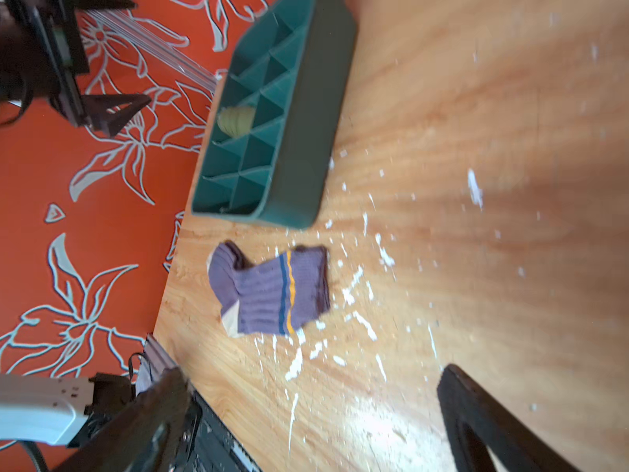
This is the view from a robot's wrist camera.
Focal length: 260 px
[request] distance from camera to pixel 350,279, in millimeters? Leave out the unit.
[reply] 274
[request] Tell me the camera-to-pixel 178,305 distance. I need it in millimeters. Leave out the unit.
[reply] 605
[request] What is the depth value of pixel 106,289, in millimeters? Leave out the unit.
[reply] 667
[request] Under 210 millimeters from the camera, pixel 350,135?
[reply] No
